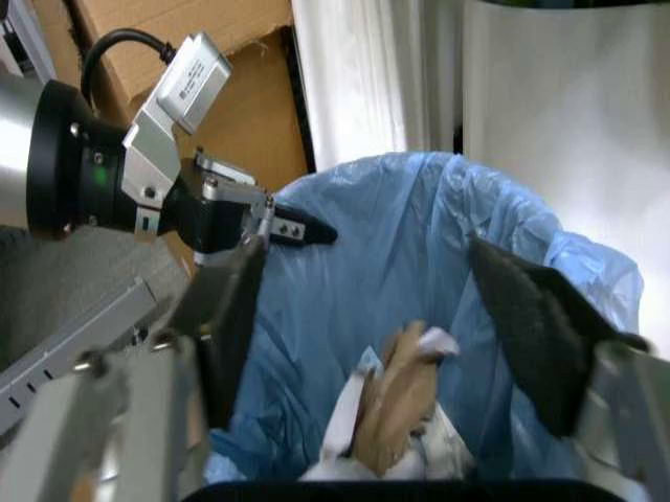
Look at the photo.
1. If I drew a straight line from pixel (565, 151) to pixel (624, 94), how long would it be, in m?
0.063
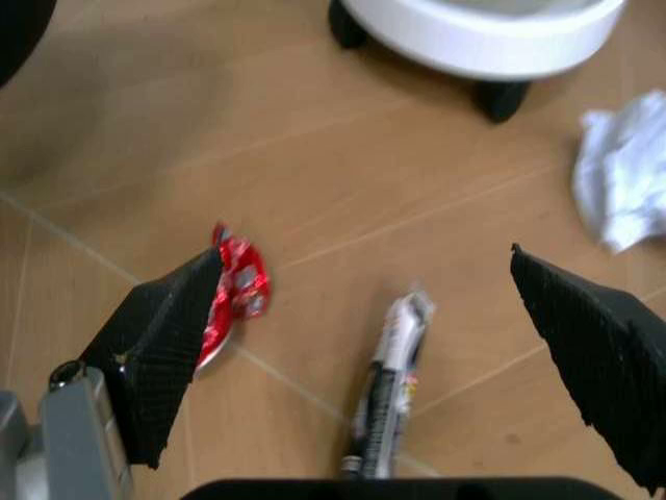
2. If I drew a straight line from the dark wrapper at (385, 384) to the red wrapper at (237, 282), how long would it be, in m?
0.141
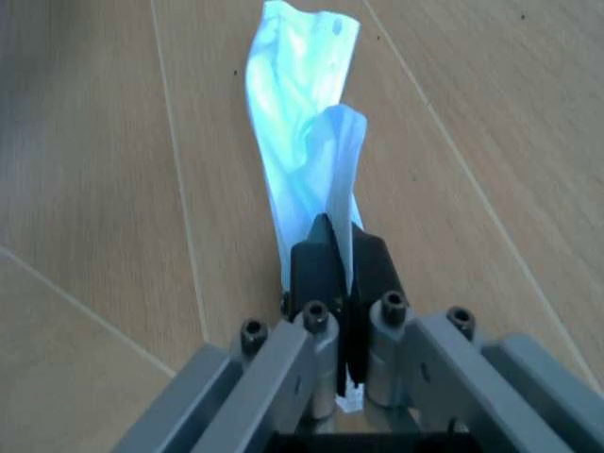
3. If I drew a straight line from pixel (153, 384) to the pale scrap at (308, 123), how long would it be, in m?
0.124
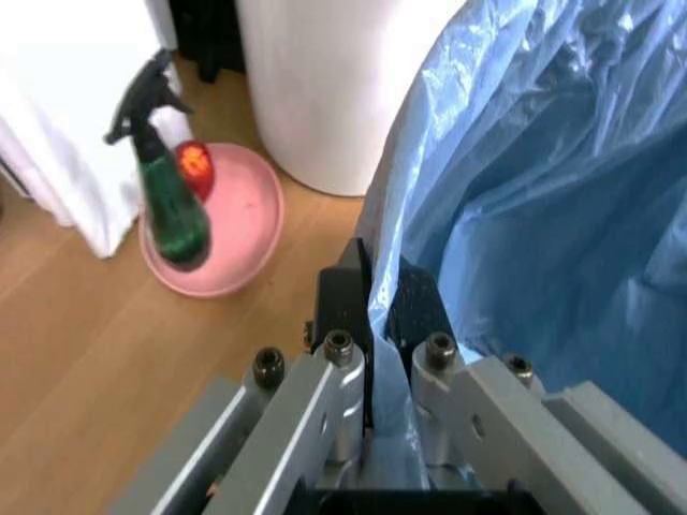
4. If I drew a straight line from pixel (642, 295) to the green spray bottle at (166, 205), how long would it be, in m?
0.463
